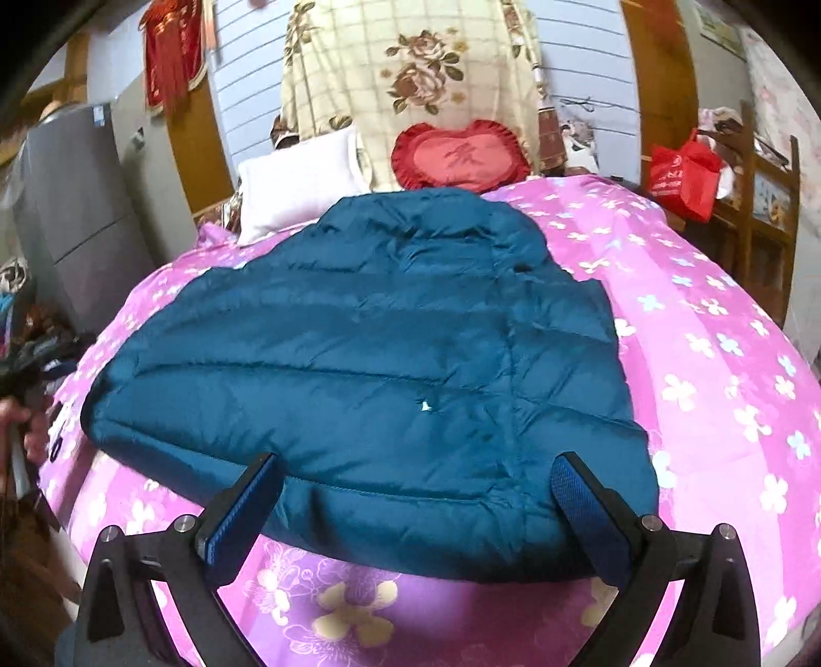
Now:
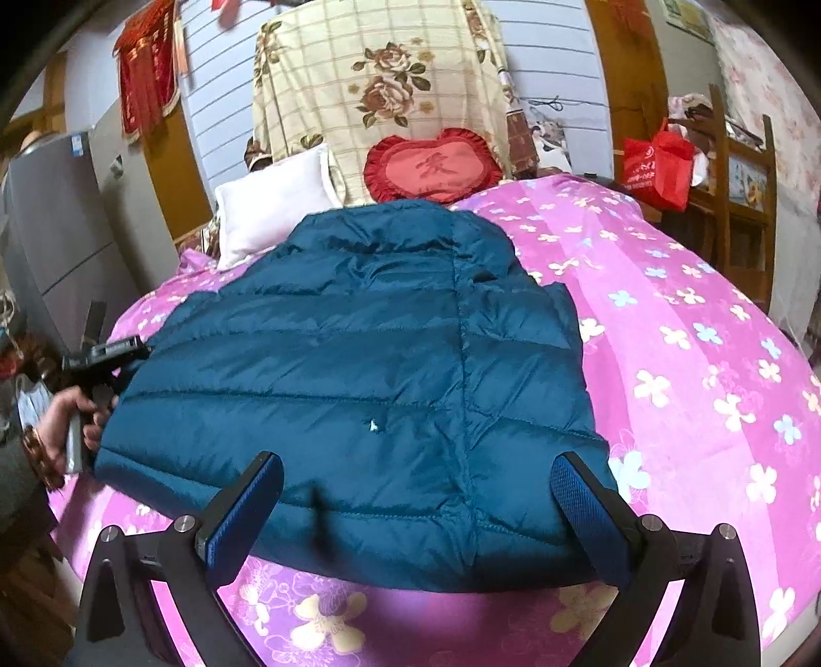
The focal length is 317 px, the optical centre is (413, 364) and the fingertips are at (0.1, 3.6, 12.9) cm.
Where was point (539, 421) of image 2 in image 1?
[585, 410]
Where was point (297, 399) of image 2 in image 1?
[342, 375]
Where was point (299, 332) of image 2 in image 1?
[340, 308]
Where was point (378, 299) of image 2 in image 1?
[420, 281]
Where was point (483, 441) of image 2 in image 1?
[531, 427]
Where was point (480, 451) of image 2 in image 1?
[528, 437]
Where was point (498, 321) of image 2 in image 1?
[541, 311]
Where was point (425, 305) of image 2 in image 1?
[469, 289]
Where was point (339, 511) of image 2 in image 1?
[387, 494]
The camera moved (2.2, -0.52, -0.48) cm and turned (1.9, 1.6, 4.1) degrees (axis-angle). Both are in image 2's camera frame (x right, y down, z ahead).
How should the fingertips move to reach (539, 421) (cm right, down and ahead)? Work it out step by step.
In image 1: (585, 410)
Lens distortion: too large to triangulate
Depth: about 14.5 cm
Right of the camera: about 6.2 cm
Down from the camera: about 2.8 cm
Offset = (right, down, depth) - fingertips = (6.2, 2.8, 14.5) - (0.1, 3.6, 12.9) = (6.1, -0.8, 1.6) cm
Between the fingers? no
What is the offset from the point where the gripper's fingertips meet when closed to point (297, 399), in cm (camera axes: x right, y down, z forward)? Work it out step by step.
In image 1: (342, 375)
Lens distortion: too large to triangulate
Depth: about 16.2 cm
Right of the camera: about -6.2 cm
Down from the camera: about 1.9 cm
Offset = (right, down, depth) - fingertips = (-6.2, 1.9, 16.2) - (0.1, 3.6, 12.9) = (-6.3, -1.7, 3.3) cm
Between the fingers? no
